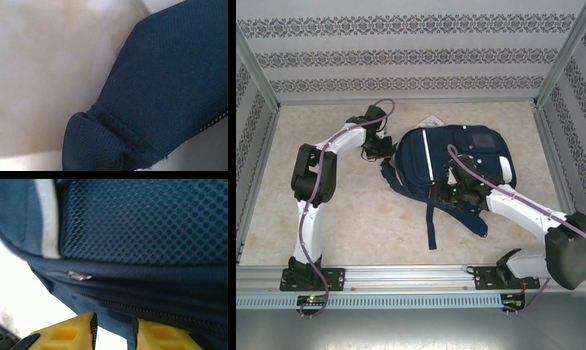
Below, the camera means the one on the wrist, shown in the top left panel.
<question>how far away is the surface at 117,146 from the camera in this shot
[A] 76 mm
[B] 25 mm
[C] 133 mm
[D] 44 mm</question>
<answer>A</answer>
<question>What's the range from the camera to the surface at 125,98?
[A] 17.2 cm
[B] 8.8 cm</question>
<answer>B</answer>
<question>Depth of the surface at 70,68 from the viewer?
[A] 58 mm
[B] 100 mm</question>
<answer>B</answer>
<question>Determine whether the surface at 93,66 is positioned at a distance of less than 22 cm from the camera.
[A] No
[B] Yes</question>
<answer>B</answer>
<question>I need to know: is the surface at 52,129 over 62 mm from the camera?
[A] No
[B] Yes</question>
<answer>B</answer>
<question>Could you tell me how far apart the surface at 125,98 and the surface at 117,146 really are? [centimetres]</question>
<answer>1.8 cm</answer>
